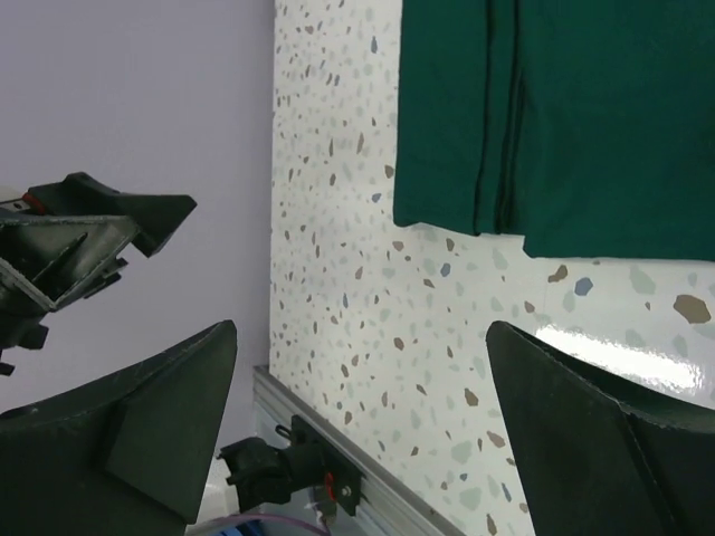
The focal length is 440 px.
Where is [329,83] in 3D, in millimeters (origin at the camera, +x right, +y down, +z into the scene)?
(-53, -272, 620)

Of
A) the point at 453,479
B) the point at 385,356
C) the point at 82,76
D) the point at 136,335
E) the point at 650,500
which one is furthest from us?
the point at 136,335

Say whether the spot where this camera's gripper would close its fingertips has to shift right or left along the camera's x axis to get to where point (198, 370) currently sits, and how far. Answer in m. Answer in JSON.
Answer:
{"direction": "left", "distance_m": 0.042}

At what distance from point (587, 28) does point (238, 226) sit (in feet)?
2.235

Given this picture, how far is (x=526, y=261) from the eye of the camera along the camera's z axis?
367 mm

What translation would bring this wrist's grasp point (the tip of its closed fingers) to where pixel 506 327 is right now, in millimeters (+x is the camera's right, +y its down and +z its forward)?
(44, -2, -17)

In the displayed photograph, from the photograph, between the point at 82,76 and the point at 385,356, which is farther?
the point at 82,76

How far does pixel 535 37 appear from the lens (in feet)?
1.027

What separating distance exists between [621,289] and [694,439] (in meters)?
0.283

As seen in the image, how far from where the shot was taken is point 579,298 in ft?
1.084

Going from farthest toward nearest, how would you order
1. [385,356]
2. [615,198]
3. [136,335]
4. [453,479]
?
[136,335], [385,356], [453,479], [615,198]

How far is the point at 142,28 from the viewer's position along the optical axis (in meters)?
0.706

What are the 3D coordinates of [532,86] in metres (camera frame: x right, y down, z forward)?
(0.120, -0.137, 0.317)

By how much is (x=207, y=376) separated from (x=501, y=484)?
36.4 centimetres

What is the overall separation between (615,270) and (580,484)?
0.262 metres

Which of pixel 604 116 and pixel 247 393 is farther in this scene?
pixel 247 393

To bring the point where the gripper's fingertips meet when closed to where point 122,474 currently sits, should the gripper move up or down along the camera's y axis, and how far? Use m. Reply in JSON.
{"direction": "down", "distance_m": 0.018}

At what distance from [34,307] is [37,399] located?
1.502 feet

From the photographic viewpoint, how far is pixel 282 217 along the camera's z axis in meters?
0.772

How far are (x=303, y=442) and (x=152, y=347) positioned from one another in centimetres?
32.9

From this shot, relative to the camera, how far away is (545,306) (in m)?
0.355

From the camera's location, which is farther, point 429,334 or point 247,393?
point 247,393

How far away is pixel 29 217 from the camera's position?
300mm

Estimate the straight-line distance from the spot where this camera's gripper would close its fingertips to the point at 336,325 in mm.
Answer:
489

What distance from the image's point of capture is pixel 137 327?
0.769 metres

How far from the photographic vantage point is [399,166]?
0.454 metres

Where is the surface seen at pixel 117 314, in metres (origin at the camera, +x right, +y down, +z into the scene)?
(-0.426, 0.067, 0.747)
